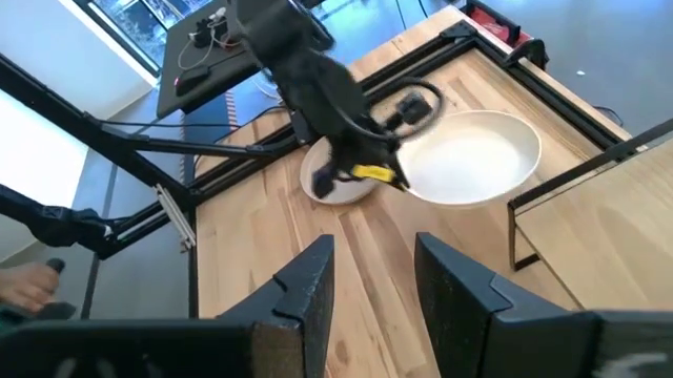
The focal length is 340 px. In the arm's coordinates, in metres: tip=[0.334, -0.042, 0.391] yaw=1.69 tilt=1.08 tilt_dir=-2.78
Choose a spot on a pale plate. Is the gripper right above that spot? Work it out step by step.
Pale plate: pixel (468, 162)
Where the gripper would land: below the picture
Offset right in the picture ~ 0.047 m
Offset up in the picture ~ 0.286 m
Picture right, in the arm's axes = (cos(yaw), sin(yaw)) = (cos(1.69), sin(1.69)) = (-0.119, 0.993)
Picture up, in the arm's axes = (-sin(yaw), cos(yaw)) = (-0.993, -0.119)
Move = offset right * picture right + offset up * picture up = 0.047 * (-0.119, 0.993) + 0.286 * (-0.993, -0.119) = (-0.290, 0.013) m
New position = tip + move = (0.334, -0.042) + (-0.290, 0.013) = (0.044, -0.029) m
Distance to move = sqrt((-0.290)**2 + 0.013**2) = 0.290 m
Lined up (within 0.02 m)? 0.290 >= 0.02, so no
